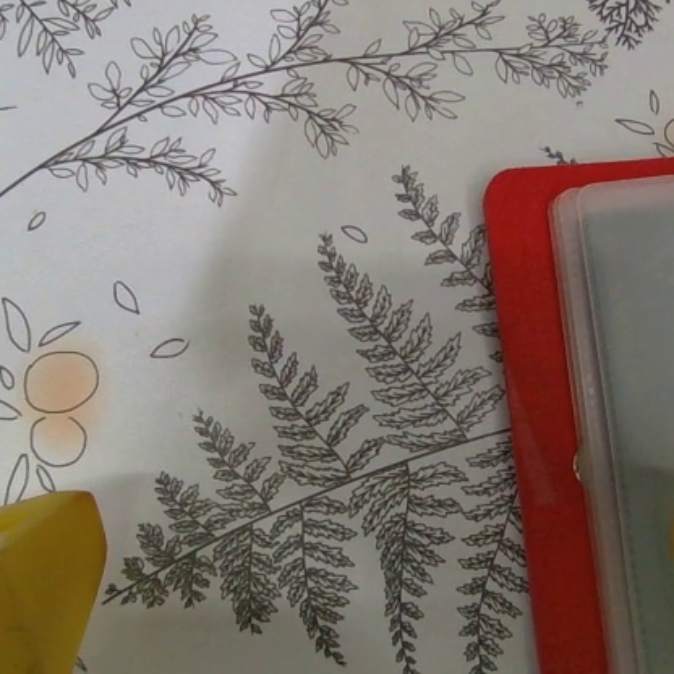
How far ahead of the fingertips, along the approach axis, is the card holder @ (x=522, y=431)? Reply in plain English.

0.019 m or so.

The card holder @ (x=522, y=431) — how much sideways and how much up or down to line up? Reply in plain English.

You'd go 0.024 m to the right and 0.001 m up.

